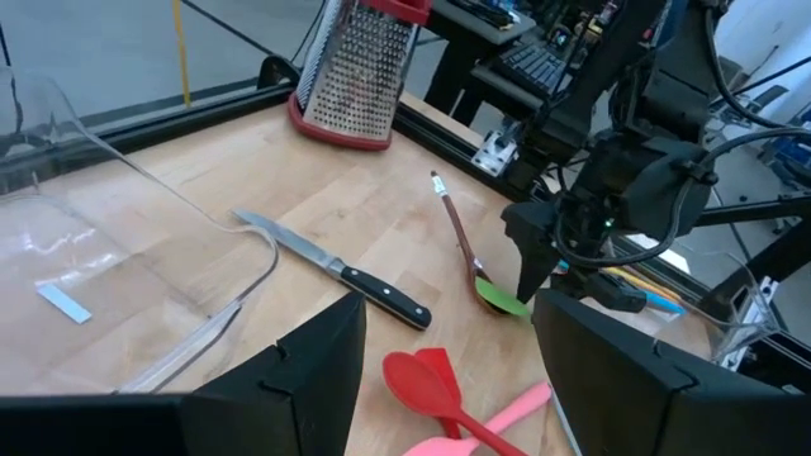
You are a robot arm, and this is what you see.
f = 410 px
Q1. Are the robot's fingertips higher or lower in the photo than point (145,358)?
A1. Higher

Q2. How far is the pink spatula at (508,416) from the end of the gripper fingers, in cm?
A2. 29.1 centimeters

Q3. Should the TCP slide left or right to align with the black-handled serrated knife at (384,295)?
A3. Left

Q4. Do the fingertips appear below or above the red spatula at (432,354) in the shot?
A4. Above

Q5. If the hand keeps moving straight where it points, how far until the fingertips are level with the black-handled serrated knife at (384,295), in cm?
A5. 25.0 centimeters

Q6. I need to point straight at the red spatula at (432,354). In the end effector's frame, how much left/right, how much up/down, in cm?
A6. Right by 1.1 centimeters; down by 17.8 centimeters

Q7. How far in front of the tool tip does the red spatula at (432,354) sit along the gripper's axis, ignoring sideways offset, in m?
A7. 0.220 meters

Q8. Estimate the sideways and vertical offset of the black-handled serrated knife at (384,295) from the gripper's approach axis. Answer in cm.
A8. Left by 3.4 centimeters; down by 13.5 centimeters

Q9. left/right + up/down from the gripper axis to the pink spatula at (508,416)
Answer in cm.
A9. Right by 7.5 centimeters; down by 21.5 centimeters

